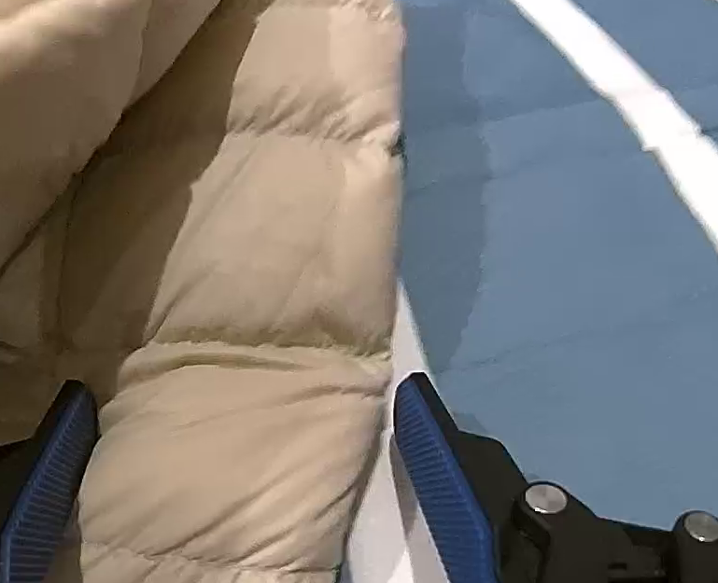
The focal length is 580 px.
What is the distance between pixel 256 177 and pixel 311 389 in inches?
1.75

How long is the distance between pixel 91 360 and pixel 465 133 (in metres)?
0.148

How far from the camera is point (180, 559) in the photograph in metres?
0.094

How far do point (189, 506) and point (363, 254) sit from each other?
60 mm

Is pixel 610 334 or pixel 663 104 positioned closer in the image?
pixel 610 334

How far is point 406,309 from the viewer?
160mm

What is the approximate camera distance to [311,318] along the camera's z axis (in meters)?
0.114

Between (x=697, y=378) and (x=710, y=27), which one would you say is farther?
(x=710, y=27)

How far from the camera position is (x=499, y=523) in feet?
0.259

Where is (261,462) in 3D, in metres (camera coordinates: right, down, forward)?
(-0.017, 0.032, 0.104)

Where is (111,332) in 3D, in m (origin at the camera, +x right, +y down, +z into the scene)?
(-0.050, 0.009, 0.110)

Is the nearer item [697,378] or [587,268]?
[697,378]

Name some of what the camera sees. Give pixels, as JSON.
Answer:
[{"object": "cream quilted puffer jacket", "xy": [101, 159]}]

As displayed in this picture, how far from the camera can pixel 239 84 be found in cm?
11.7

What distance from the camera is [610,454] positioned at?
131mm

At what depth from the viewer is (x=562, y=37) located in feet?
0.757

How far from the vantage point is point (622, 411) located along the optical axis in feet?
0.451

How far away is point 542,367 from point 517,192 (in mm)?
62
